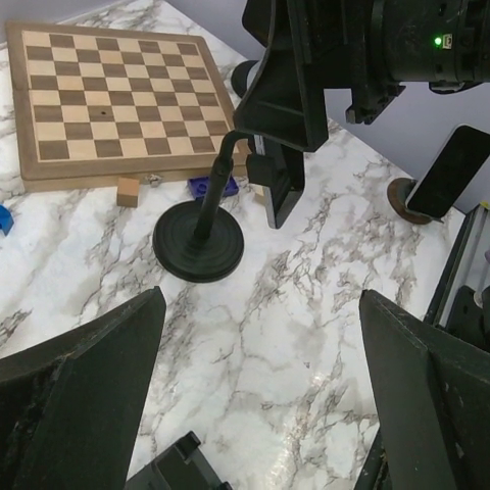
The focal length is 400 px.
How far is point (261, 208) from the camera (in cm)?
56.4
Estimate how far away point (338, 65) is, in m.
0.226
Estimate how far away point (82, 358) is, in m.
0.089
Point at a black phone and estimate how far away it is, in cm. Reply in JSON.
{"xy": [470, 147], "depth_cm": 54.8}
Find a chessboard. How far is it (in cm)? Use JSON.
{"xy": [113, 104], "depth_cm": 54.0}
